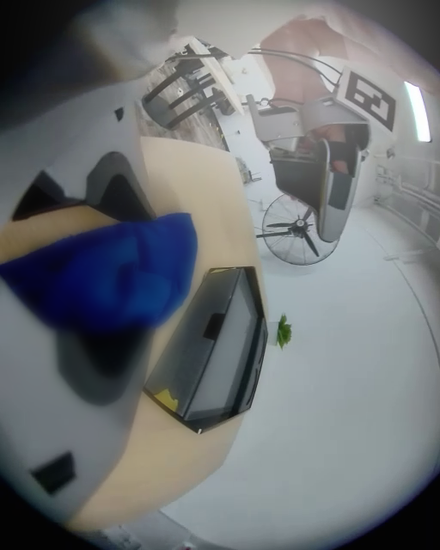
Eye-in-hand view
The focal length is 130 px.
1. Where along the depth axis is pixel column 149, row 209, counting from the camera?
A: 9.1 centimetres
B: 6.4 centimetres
A: 9.1 centimetres
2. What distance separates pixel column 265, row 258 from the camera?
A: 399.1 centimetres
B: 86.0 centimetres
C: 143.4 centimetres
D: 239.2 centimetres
C: 143.4 centimetres
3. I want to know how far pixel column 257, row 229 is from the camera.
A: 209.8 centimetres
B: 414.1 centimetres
A: 209.8 centimetres
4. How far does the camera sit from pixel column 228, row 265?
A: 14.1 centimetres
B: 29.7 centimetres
B: 29.7 centimetres
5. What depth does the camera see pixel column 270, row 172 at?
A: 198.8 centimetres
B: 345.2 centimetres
A: 198.8 centimetres
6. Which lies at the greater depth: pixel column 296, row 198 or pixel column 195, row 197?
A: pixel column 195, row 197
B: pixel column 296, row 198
A: pixel column 195, row 197
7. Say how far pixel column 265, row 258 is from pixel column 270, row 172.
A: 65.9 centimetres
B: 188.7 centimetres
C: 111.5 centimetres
B: 188.7 centimetres
